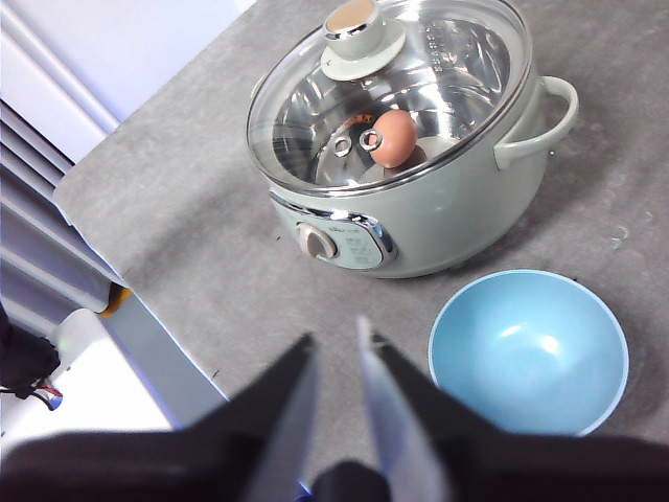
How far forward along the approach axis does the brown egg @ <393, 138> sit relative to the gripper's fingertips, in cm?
~30.5 centimeters
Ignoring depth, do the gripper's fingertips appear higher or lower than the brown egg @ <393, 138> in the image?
Lower
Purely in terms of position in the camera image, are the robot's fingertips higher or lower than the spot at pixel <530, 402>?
Higher
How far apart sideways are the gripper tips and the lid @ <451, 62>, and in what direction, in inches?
Right by 4.0 inches
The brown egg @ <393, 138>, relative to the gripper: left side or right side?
Right
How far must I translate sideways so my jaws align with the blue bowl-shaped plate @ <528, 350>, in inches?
Right by 5.4 inches
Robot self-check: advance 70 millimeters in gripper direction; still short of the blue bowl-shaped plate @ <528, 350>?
Yep
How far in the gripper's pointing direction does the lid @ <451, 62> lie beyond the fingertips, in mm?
~354 millimeters
